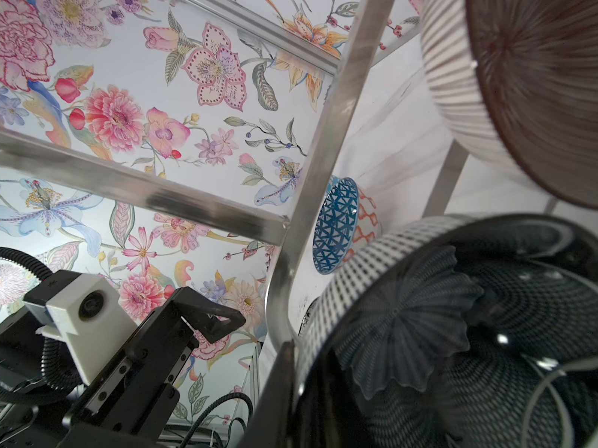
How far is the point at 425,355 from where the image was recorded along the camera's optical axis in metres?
0.122

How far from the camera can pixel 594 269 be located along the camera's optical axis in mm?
74

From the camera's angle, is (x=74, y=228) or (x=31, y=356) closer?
(x=31, y=356)

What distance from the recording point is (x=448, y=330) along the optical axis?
0.120 metres

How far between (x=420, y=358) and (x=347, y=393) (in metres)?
0.072

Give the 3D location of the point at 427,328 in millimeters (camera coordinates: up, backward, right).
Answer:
(-46, -121, 61)

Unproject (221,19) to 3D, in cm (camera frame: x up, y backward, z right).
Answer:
(43.5, -55.1, -17.6)

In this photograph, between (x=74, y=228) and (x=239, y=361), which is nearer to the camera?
(x=74, y=228)

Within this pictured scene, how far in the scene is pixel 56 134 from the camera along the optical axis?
21.29 inches

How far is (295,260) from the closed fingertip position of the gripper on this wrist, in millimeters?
40

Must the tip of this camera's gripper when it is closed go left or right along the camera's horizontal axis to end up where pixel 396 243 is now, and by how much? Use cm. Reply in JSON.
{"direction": "right", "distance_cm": 2.8}

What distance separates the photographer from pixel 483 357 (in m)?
0.114

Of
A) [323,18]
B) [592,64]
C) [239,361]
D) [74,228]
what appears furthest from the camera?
[239,361]

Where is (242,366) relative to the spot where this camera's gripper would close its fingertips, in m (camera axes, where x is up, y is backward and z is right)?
(-0.346, -0.666, -0.168)

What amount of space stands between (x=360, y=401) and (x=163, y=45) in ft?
2.291

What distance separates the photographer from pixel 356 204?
0.913 feet

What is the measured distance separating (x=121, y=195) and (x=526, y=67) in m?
0.171

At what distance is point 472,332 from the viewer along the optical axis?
0.387 feet

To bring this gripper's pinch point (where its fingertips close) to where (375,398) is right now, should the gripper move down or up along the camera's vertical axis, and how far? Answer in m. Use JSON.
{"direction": "down", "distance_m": 0.028}

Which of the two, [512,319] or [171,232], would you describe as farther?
[171,232]

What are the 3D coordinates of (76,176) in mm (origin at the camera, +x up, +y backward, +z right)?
(17, -96, -85)

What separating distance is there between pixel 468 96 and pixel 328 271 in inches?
9.99

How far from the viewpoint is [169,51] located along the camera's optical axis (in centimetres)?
54.7

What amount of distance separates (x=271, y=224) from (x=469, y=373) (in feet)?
0.361

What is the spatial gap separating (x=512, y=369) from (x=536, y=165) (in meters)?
0.088

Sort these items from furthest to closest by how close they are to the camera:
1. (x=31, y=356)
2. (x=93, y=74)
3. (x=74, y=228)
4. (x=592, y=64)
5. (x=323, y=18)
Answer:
(x=74, y=228)
(x=93, y=74)
(x=323, y=18)
(x=31, y=356)
(x=592, y=64)

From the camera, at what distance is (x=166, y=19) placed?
1.743ft
